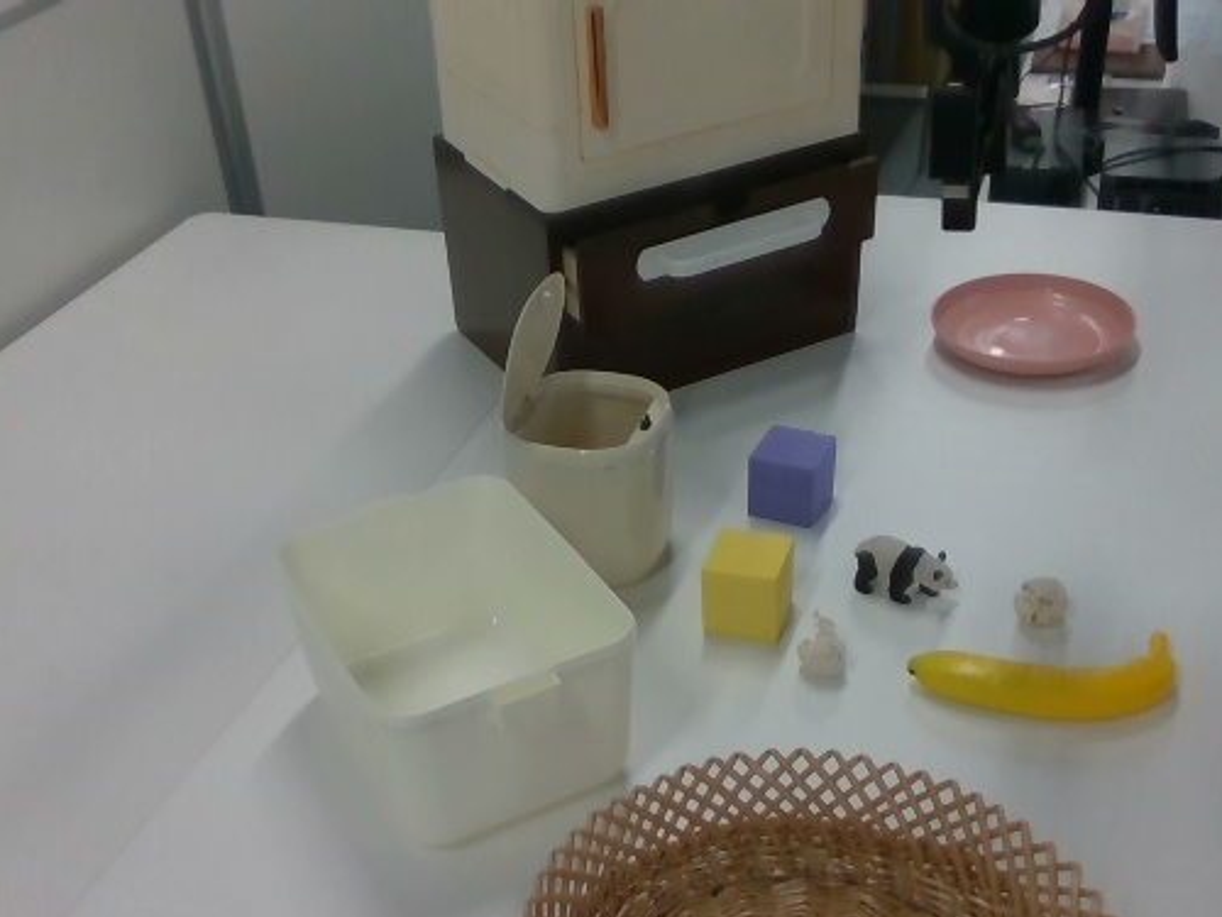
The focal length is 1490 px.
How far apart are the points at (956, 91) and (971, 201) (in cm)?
8.2
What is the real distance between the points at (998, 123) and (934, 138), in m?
0.122
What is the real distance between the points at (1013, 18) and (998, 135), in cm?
12.8
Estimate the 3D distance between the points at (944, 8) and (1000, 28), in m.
0.036
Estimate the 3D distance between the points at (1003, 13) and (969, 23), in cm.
2.1
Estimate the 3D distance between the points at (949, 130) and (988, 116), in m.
0.040
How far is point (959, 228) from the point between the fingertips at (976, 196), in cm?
5.0
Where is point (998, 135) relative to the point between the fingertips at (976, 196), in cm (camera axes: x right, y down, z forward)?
1.8, -4.5, 1.2
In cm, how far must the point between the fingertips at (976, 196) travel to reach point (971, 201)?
5.4
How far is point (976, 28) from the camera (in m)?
0.915
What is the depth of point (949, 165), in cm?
94.0
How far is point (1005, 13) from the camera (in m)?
0.909
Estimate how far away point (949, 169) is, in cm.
94.0
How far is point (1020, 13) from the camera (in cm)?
91.2
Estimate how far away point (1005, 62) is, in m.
0.965
